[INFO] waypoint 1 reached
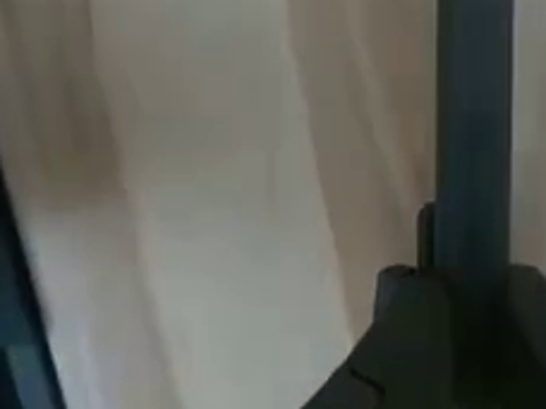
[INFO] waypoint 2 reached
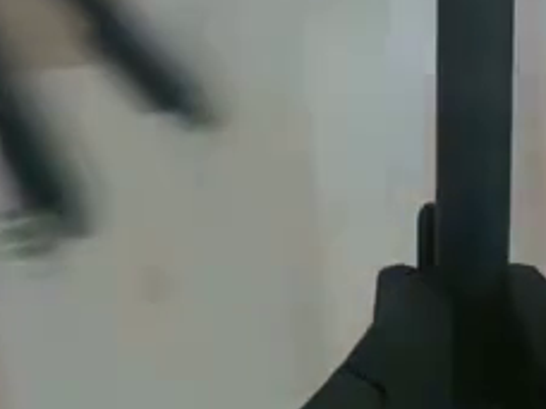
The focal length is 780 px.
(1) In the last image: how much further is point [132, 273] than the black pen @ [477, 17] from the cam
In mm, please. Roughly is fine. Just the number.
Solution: 142
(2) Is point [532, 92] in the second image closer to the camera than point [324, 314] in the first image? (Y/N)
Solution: N
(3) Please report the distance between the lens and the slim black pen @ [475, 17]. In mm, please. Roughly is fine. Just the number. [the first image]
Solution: 98
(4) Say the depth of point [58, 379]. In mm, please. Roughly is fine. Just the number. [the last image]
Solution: 240
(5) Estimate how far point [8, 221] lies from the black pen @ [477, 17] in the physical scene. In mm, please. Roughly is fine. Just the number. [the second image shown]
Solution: 171
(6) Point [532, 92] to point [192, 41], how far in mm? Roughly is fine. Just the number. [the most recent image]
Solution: 104
